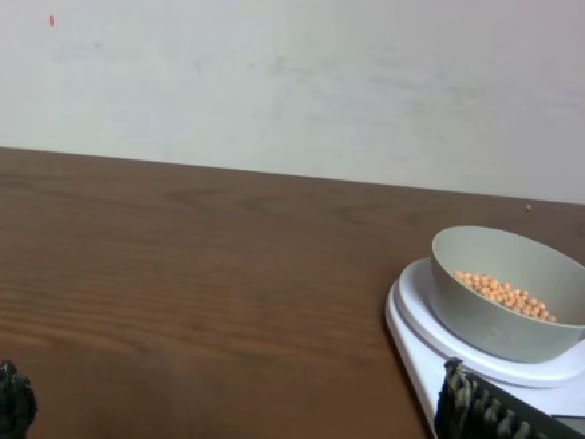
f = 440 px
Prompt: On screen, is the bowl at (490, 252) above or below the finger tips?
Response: Above.

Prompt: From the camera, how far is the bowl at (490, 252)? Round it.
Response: 0.36 m.

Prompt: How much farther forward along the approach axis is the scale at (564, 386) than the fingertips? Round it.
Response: 0.16 m.

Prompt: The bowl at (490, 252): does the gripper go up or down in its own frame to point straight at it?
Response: Down.

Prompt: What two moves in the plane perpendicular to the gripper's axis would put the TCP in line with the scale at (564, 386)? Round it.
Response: 0.23 m right, 0.15 m down.

